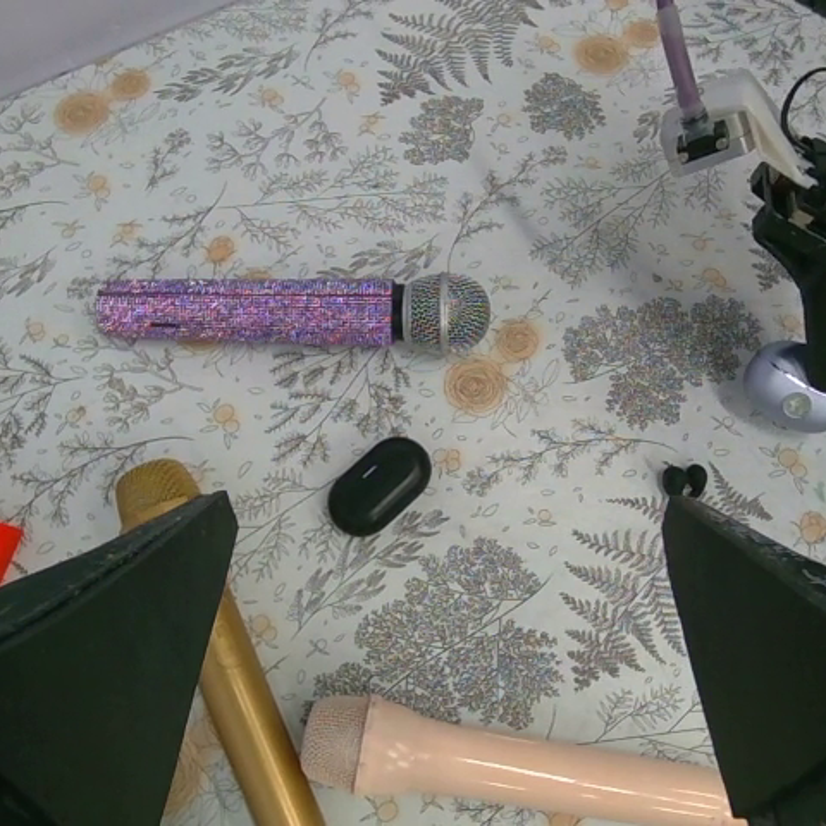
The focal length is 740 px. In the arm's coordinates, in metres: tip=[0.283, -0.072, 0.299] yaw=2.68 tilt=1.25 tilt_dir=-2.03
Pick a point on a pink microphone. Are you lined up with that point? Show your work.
Pink microphone: pixel (377, 749)
Going straight down, the gripper lands at: (448, 642)
Error right in the image ≈ -0.033 m
Error up in the image ≈ -0.053 m
Image right, in the arm's axes = (cos(yaw), sin(yaw)) = (cos(2.68), sin(2.68)) = (-0.895, 0.445)
Image up, in the arm's axes = (-sin(yaw), cos(yaw)) = (-0.445, -0.895)
Move = error right · image right + error up · image up = -0.033 · (-0.895, 0.445) + (-0.053) · (-0.445, -0.895) = (0.053, 0.033) m
Target = tip + move = (0.283, -0.072) + (0.053, 0.033) = (0.336, -0.039) m
Distance to move = √(0.053² + 0.033²) = 0.062 m
Lined up (within 0.02 m)? 0.062 ≥ 0.02, so no
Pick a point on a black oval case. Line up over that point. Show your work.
Black oval case: pixel (377, 489)
Going straight down, the gripper lands at: (448, 642)
Error right in the image ≈ -0.041 m
Error up in the image ≈ 0.081 m
Image right, in the arm's axes = (cos(yaw), sin(yaw)) = (cos(2.68), sin(2.68)) = (-0.895, 0.445)
Image up, in the arm's axes = (-sin(yaw), cos(yaw)) = (-0.445, -0.895)
Move = error right · image right + error up · image up = -0.041 · (-0.895, 0.445) + 0.081 · (-0.445, -0.895) = (0.001, -0.091) m
Target = tip + move = (0.283, -0.072) + (0.001, -0.091) = (0.284, -0.163) m
Distance to move = √(0.001² + (-0.091)²) = 0.091 m
Already lined up (within 0.02 m)? 0.091 ≥ 0.02, so no
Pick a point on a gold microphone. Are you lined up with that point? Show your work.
Gold microphone: pixel (154, 486)
Going straight down, the gripper lands at: (448, 642)
Error right in the image ≈ -0.159 m
Error up in the image ≈ 0.076 m
Image right, in the arm's axes = (cos(yaw), sin(yaw)) = (cos(2.68), sin(2.68)) = (-0.895, 0.445)
Image up, in the arm's axes = (-sin(yaw), cos(yaw)) = (-0.445, -0.895)
Move = error right · image right + error up · image up = -0.159 · (-0.895, 0.445) + 0.076 · (-0.445, -0.895) = (0.108, -0.139) m
Target = tip + move = (0.283, -0.072) + (0.108, -0.139) = (0.391, -0.211) m
Distance to move = √(0.108² + (-0.139)²) = 0.176 m
Lined up (within 0.02 m)? 0.176 ≥ 0.02, so no
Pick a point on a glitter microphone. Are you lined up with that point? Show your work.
Glitter microphone: pixel (315, 310)
Going straight down, the gripper lands at: (448, 642)
Error right in the image ≈ -0.079 m
Error up in the image ≈ 0.186 m
Image right, in the arm's axes = (cos(yaw), sin(yaw)) = (cos(2.68), sin(2.68)) = (-0.895, 0.445)
Image up, in the arm's axes = (-sin(yaw), cos(yaw)) = (-0.445, -0.895)
Move = error right · image right + error up · image up = -0.079 · (-0.895, 0.445) + 0.186 · (-0.445, -0.895) = (-0.012, -0.202) m
Target = tip + move = (0.283, -0.072) + (-0.012, -0.202) = (0.271, -0.274) m
Distance to move = √((-0.012)² + (-0.202)²) = 0.202 m
Lined up (within 0.02 m)? 0.202 ≥ 0.02, so no
